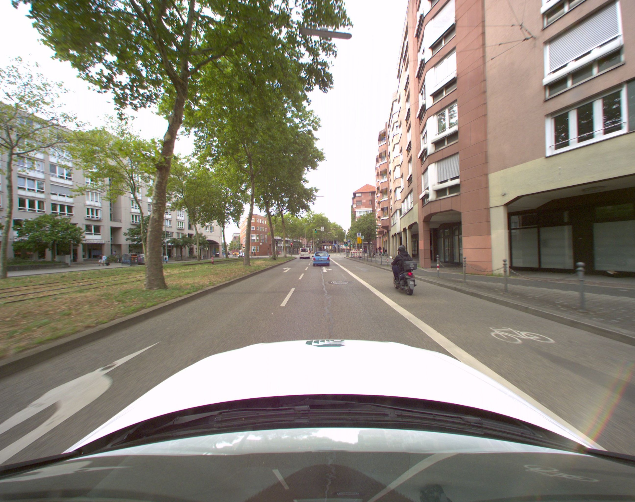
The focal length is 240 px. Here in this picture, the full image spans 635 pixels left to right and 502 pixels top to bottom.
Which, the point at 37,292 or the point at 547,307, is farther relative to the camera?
the point at 37,292

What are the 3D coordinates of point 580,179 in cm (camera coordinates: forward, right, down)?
(819, 890, -238)

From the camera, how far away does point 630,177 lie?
7.66m

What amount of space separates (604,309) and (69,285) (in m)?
18.9

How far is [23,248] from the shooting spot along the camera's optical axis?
28.7m

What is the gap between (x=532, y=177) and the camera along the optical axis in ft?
31.0

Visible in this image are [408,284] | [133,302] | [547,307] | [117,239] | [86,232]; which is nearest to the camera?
[547,307]

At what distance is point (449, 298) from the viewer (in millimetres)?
7243

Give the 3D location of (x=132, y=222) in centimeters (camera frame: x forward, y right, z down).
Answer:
(4517, -3600, -509)

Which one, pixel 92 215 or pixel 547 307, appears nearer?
pixel 547 307

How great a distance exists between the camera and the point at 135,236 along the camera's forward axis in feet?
151

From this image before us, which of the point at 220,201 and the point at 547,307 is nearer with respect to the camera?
the point at 547,307

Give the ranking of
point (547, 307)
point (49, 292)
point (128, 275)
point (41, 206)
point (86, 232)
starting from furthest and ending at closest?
point (86, 232)
point (41, 206)
point (128, 275)
point (49, 292)
point (547, 307)

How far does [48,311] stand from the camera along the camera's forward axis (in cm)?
553

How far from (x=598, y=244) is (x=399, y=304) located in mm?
9992

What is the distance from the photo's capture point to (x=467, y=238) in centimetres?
1189

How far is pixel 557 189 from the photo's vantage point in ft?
30.0

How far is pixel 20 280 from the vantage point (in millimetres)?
12489

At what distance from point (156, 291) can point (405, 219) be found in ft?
69.0

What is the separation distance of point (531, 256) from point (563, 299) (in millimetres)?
7265

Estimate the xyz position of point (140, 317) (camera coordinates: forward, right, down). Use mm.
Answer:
(5231, -3995, 1473)

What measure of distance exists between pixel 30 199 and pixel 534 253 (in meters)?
53.7

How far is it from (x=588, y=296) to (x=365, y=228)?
32.5 m
